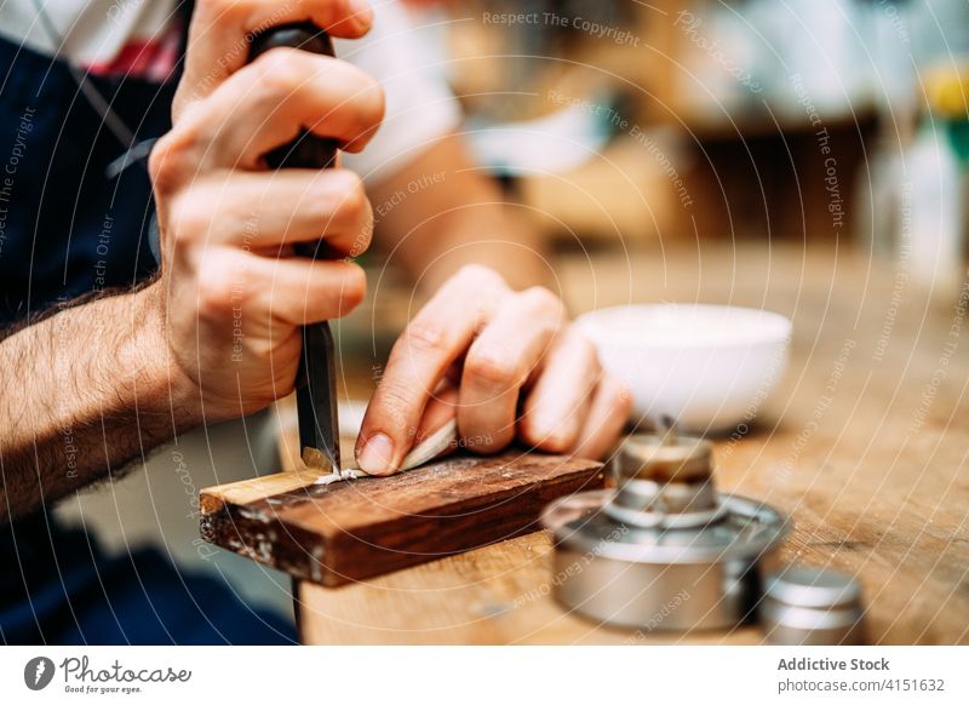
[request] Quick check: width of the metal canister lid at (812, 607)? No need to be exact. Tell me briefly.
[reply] Probably around 3 centimetres.
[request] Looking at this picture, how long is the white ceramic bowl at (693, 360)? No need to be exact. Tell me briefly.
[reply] Around 8 centimetres, longest side.
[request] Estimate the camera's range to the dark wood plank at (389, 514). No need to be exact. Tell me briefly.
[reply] Close to 38 centimetres.
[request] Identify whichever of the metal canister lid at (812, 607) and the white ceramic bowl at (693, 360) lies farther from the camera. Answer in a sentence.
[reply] I think the white ceramic bowl.
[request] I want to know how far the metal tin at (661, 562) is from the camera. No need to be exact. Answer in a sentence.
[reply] I'd say 35 centimetres.
